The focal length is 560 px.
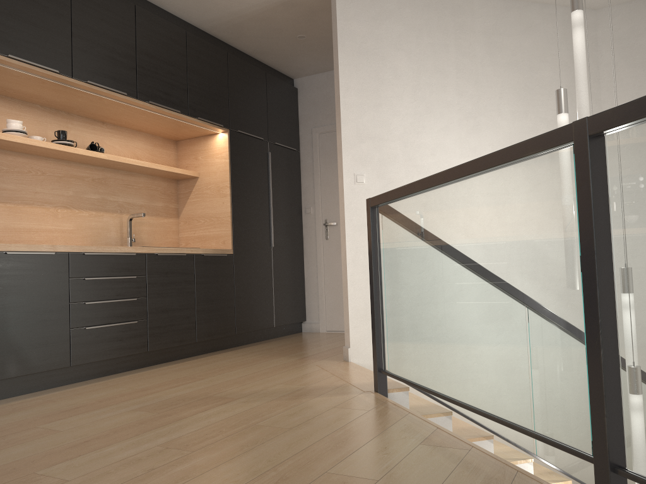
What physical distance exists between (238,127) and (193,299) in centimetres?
162

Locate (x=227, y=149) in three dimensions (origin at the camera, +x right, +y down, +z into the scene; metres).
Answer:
(-0.83, -0.81, 4.86)

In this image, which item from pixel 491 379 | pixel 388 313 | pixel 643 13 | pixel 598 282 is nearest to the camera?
pixel 598 282

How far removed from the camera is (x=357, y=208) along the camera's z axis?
392 cm

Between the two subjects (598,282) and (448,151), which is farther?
(448,151)

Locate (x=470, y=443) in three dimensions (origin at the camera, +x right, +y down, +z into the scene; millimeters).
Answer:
(521, 715, 1977)

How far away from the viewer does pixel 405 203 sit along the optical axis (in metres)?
2.53

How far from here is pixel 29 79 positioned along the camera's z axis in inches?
135

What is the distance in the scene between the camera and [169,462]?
6.25 ft

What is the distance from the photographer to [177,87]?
434 cm

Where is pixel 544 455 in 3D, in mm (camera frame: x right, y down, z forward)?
(1241, 1199, 3132)

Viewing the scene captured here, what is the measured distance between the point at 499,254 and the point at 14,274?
261 cm

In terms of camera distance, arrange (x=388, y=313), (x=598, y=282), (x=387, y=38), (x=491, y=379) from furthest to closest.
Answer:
(x=387, y=38) → (x=388, y=313) → (x=491, y=379) → (x=598, y=282)

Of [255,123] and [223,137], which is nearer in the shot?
[223,137]

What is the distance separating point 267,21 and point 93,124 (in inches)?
64.1

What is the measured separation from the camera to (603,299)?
4.64ft

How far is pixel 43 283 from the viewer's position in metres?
3.24

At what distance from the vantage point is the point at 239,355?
434cm

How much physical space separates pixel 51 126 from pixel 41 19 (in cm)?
89

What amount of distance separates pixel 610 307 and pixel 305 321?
4.59m

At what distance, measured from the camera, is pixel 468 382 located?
206cm

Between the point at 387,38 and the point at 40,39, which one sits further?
the point at 387,38

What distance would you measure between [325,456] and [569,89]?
380 centimetres
